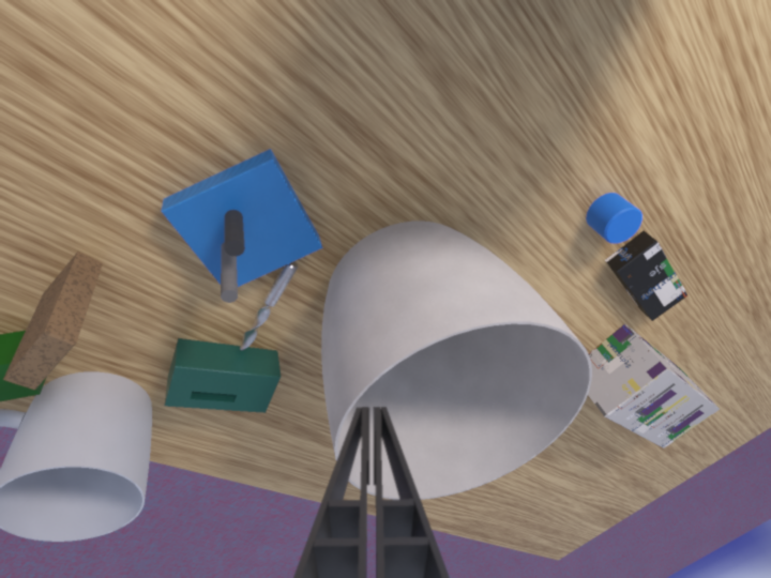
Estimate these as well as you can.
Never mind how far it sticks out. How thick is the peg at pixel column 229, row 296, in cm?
0.8

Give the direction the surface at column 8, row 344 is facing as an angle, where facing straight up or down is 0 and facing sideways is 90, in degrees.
90

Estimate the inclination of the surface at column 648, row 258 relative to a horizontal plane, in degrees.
0

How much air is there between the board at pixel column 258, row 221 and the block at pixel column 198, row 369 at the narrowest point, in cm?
5.2

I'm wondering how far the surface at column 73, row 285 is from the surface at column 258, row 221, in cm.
9.4

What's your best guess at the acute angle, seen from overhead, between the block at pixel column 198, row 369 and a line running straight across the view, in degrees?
24

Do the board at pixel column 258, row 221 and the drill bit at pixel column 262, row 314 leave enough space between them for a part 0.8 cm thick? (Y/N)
N

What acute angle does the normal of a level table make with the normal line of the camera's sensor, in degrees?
41

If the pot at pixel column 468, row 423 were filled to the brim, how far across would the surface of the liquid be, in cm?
13.4

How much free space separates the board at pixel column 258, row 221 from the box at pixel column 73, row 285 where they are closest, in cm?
4.9

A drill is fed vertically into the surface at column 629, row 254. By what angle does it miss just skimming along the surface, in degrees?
1

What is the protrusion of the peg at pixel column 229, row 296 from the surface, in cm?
4.3

